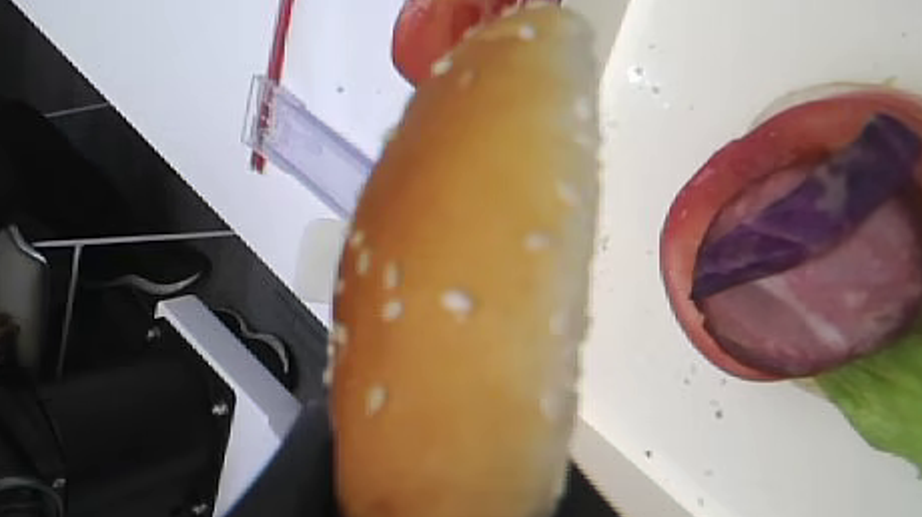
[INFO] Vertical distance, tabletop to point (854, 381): 0.021 m.
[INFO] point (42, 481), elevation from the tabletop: 0.126 m.
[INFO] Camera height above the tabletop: 0.274 m.
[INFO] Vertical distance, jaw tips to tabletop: 0.201 m.
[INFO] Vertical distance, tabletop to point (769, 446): 0.000 m.
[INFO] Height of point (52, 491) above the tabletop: 0.123 m.
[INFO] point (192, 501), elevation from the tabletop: 0.038 m.
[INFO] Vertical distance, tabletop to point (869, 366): 0.022 m.
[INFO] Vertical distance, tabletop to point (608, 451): 0.000 m.
